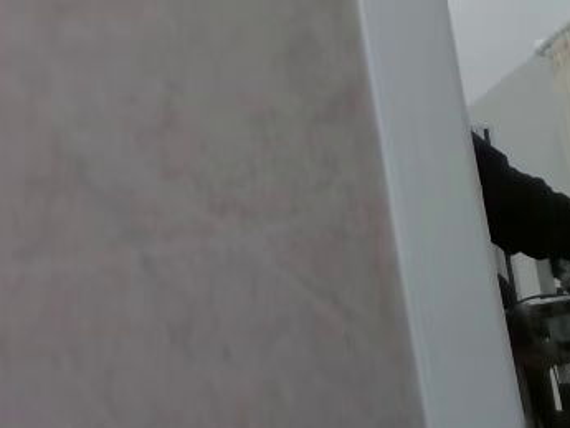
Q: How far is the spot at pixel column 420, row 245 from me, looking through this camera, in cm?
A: 62.8
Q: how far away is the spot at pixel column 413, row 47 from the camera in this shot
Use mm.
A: 647
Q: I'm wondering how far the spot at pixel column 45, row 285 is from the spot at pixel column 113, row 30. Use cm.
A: 16.3
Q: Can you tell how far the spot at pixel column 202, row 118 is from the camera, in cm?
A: 62.0
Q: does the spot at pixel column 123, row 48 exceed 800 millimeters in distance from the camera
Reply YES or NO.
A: NO
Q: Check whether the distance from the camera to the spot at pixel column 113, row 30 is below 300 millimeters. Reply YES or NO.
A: NO
